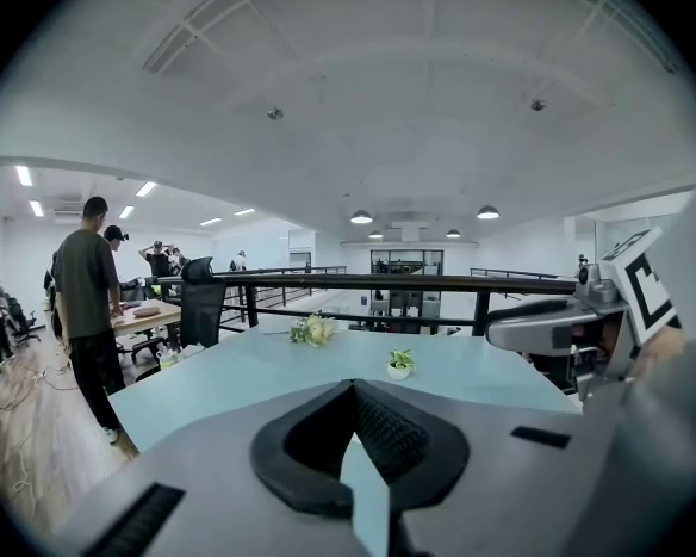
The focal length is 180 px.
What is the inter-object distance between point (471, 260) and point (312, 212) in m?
5.512

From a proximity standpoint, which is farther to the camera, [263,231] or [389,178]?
[263,231]

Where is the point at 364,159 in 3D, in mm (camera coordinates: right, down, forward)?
(341, -2568, 3495)

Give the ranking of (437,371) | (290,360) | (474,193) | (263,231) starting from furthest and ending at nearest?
(263,231) → (474,193) → (290,360) → (437,371)

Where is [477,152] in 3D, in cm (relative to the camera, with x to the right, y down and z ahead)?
(250.8, -251.5, 268.8)

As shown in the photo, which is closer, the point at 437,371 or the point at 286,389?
the point at 286,389

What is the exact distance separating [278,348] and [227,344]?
9.15 inches

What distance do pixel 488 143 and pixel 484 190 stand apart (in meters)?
1.677

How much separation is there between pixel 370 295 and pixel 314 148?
5.924 metres

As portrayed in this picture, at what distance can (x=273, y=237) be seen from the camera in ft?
16.433

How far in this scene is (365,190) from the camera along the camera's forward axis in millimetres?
4691

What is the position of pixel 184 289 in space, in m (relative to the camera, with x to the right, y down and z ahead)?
(-1.197, 0.062, 1.047)

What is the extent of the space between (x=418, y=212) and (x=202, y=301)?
6.155m

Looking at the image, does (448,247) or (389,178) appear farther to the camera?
(448,247)

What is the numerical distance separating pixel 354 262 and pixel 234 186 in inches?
190.19

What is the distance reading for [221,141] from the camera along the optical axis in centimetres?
187.4

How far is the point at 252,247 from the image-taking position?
5041 mm

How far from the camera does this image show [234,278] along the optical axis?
3.671ft

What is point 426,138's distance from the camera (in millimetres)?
2714

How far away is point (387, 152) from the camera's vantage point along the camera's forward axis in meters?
3.224

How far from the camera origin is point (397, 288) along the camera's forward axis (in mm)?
862

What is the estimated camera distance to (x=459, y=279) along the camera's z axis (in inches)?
30.46

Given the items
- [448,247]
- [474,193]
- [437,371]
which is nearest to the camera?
[437,371]
